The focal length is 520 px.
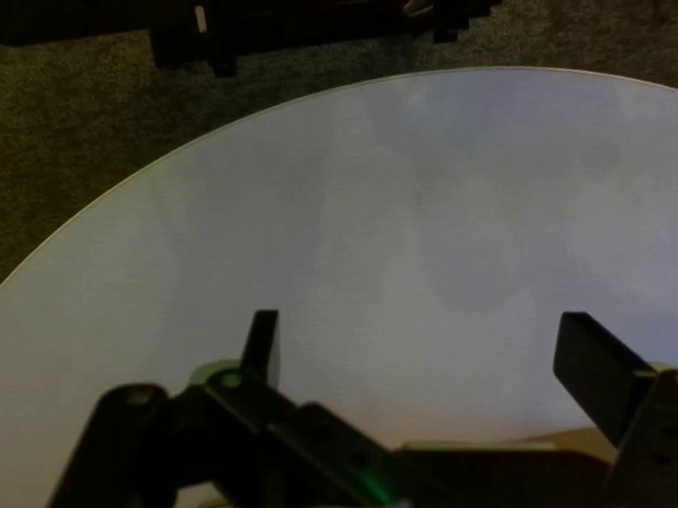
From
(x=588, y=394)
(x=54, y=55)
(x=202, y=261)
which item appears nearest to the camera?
(x=588, y=394)

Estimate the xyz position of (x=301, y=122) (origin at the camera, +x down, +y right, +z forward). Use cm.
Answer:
(-12.1, -3.5, 47.7)

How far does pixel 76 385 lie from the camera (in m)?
0.526

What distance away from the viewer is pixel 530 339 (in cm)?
55.0

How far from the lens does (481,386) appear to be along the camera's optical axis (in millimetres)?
560

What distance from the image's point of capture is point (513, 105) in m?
0.488

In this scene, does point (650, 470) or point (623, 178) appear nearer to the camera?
point (650, 470)

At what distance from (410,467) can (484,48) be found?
1.218m

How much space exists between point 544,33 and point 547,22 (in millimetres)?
24

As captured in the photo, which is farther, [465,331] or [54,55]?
[54,55]

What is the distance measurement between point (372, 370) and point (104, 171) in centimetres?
90.7

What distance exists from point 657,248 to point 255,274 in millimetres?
404

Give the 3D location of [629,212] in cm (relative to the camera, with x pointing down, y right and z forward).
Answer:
(-4.1, 28.6, 52.1)

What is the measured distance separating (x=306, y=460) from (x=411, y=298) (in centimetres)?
45.1

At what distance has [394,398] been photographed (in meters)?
0.555

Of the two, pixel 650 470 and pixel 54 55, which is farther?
pixel 54 55

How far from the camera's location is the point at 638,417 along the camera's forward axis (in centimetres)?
9.7

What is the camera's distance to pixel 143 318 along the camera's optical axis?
1.682ft

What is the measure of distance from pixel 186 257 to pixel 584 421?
465 mm

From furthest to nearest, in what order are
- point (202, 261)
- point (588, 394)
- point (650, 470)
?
point (202, 261) → point (588, 394) → point (650, 470)

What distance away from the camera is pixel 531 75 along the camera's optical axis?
0.483 metres

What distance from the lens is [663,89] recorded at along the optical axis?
0.494 meters

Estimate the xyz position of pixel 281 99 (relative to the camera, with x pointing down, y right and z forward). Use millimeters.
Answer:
(-342, -128, 1141)
